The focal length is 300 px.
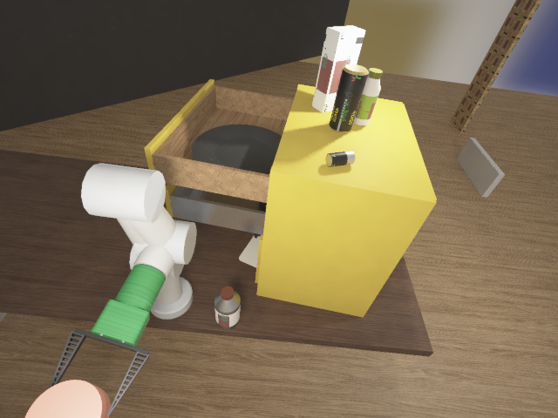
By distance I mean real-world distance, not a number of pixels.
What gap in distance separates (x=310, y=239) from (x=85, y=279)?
63.4 cm

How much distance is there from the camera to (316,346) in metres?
1.516

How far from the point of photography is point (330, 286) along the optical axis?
0.750 m

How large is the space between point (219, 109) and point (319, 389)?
128.2cm

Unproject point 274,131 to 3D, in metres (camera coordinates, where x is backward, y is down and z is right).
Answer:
(-0.821, -0.212, -0.013)

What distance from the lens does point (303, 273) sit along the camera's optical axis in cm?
73.2

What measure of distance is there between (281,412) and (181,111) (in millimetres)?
1281

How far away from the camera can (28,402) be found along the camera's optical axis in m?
1.221

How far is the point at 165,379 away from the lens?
1335 mm

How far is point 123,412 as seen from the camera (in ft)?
4.042

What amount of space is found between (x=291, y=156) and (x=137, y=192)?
0.287m

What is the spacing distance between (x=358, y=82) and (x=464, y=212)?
2.300m

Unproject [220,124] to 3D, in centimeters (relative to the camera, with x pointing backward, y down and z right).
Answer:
(-84.9, -24.2, -16.7)

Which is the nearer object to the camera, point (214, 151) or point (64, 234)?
point (214, 151)

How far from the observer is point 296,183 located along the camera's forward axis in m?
0.551

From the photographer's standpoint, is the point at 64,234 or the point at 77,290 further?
the point at 64,234

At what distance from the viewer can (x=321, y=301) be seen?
805mm

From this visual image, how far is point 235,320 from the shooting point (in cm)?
74.2

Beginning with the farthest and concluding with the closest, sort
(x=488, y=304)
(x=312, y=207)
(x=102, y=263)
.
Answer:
(x=488, y=304)
(x=102, y=263)
(x=312, y=207)

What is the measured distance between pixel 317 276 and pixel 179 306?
0.357 meters

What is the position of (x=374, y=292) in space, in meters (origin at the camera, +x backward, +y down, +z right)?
(-0.737, 0.206, 0.236)

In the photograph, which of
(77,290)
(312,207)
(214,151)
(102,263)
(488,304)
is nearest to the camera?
(312,207)
